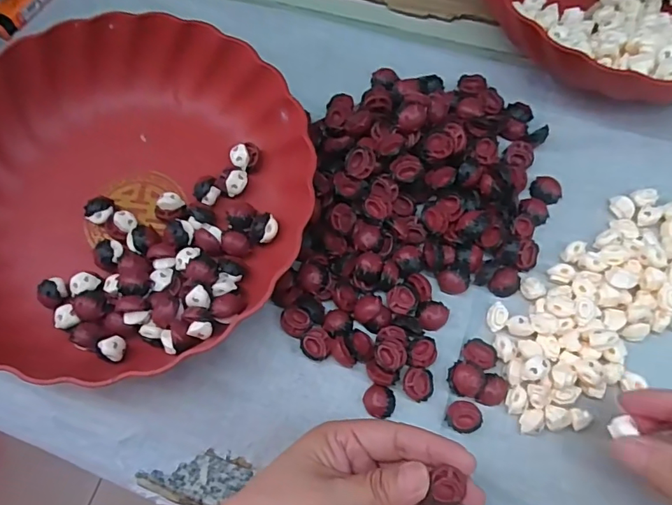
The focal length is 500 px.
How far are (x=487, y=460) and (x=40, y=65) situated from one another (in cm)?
38.8

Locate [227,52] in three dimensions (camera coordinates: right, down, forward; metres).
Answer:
(-0.073, -0.130, 0.344)

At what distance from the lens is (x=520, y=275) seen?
1.067ft

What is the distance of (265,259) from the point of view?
1.046 feet

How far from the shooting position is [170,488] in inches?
10.72

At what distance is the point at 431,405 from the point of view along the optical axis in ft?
0.958

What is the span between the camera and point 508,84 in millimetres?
388

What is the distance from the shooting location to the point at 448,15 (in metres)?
0.405

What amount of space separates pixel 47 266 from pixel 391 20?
1.021 feet

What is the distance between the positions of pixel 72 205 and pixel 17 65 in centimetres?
9.6

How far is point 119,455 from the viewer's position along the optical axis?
0.277 m

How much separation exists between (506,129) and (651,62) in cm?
8.6

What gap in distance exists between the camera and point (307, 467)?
0.773 ft

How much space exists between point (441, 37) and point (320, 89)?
0.101 meters

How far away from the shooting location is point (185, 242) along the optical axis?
0.319m

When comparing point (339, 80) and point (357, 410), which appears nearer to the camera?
point (357, 410)

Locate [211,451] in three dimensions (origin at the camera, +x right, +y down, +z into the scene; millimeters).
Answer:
(-74, 119, 278)

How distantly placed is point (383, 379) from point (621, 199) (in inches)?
7.76

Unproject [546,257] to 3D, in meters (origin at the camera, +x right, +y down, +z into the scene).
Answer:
(0.135, 0.005, 0.331)

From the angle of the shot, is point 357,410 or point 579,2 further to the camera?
point 579,2

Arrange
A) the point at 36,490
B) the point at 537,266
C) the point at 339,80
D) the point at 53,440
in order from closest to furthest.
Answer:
the point at 53,440
the point at 537,266
the point at 339,80
the point at 36,490

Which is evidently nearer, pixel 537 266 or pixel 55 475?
pixel 537 266

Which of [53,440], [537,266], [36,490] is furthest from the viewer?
[36,490]
